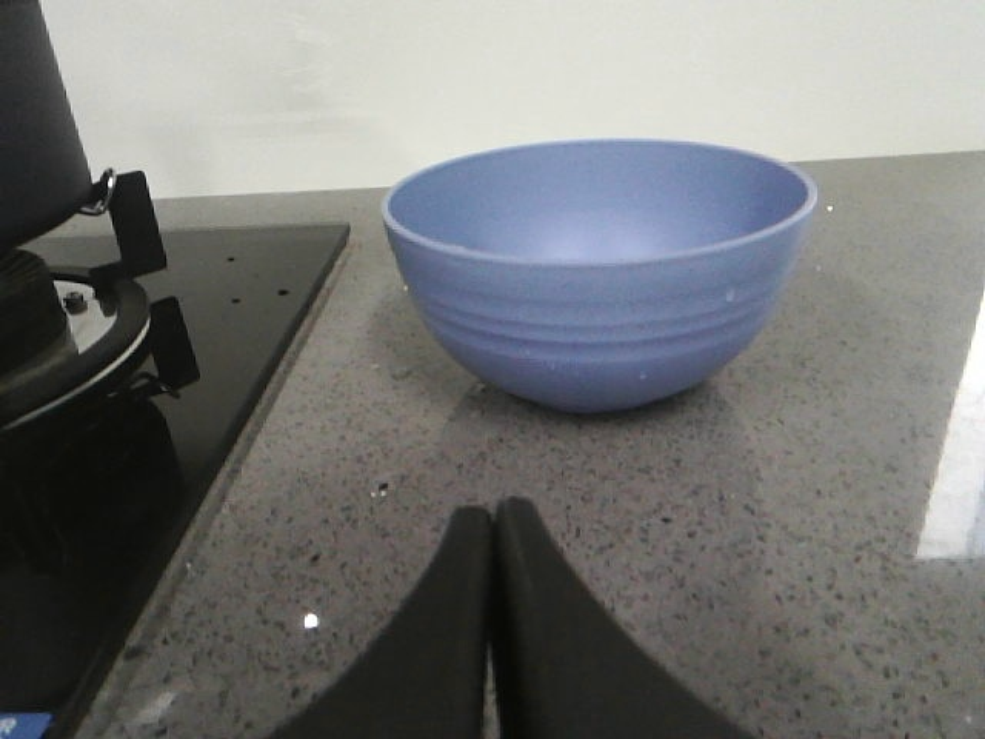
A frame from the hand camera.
- If we only count the gripper's forward direction, how far is the blue bowl @ (599, 270) from the fingertips? In cm, please. Digits only.
= 9.8
- How far left or right, up or down, and forward or back must the fingertips move to reach the pot @ (31, 108)? In cm, please. Digits only. Use signs: + is left and up and forward.
= (+16.7, +5.7, +19.2)
- What translation, sideways and vertical only, points the jaws at the blue bowl @ (599, 270)? In cm, please. Digits only. Count left and up as positive.
= (-2.8, +2.1)
